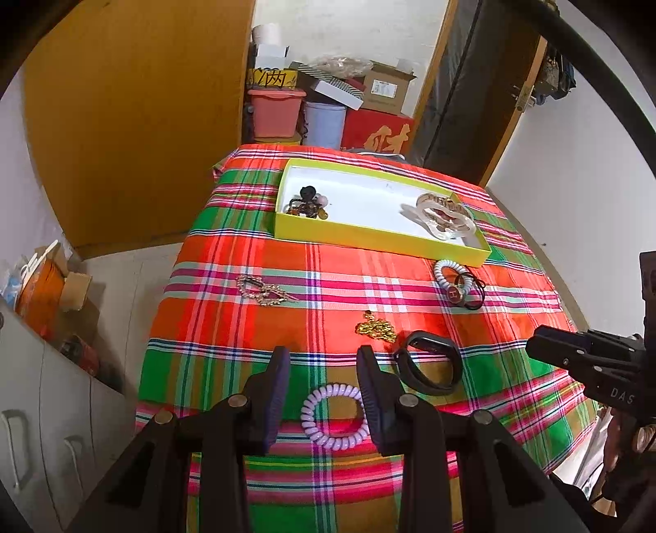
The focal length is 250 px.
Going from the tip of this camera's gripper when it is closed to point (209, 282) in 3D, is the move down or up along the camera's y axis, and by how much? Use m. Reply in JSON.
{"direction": "up", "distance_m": 0.038}

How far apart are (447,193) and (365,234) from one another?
22.7cm

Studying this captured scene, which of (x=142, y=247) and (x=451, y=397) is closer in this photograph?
(x=451, y=397)

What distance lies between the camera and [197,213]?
2.653 ft

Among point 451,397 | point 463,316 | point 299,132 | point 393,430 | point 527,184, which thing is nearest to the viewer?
point 393,430

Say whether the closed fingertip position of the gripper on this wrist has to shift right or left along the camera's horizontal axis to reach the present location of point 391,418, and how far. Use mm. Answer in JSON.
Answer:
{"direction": "right", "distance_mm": 22}

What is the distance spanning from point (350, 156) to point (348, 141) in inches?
30.82

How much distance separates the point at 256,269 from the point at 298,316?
0.065 metres

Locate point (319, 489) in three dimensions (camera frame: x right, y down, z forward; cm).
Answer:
(-0.4, 13.9, 13.0)

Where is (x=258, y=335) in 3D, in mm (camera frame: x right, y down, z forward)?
(-54, 41, 197)

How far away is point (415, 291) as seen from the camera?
0.847ft

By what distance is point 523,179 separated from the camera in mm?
1375

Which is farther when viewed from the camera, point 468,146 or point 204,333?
point 468,146

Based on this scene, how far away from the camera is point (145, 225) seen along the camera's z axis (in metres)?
0.753

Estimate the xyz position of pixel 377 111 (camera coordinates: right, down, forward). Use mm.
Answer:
(251, -842, 990)

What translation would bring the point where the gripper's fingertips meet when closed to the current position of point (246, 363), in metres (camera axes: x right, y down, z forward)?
(-0.060, 0.025, 0.051)

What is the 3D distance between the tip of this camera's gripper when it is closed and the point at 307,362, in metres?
0.068

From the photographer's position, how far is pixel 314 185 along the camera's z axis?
1.153ft

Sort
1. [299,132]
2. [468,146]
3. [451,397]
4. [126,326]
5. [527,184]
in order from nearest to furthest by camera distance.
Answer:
[451,397] → [126,326] → [299,132] → [527,184] → [468,146]

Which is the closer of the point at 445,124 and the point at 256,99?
the point at 256,99

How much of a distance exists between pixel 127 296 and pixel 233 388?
2.773ft

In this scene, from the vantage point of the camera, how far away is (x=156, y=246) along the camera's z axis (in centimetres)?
85.7

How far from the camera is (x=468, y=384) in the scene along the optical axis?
19.7 cm

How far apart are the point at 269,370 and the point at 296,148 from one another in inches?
18.06

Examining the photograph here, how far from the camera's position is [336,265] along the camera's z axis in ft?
0.852

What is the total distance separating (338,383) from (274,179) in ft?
0.980

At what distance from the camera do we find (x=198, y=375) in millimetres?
166
